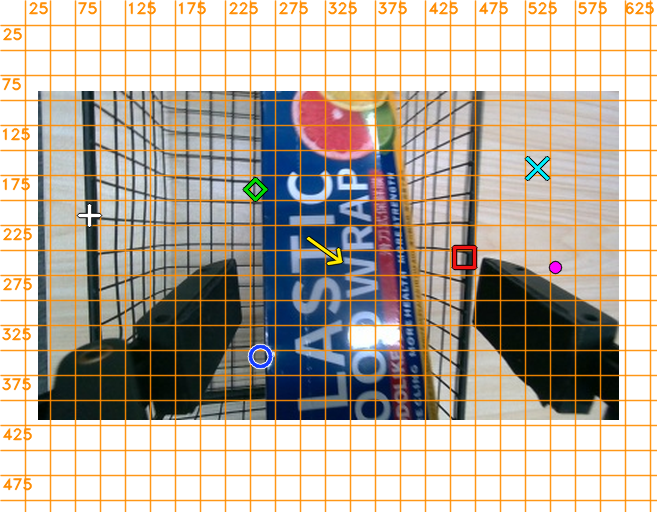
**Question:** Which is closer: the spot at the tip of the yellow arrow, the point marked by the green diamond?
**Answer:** spot at the tip of the yellow arrow

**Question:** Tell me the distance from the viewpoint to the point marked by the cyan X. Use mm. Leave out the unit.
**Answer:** 228

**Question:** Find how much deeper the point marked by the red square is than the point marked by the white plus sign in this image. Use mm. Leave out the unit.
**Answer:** 116

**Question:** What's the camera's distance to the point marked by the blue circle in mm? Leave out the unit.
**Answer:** 193

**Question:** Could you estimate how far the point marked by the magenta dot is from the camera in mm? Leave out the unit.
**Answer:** 240

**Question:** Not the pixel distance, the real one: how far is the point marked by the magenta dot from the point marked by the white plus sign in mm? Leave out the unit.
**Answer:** 302

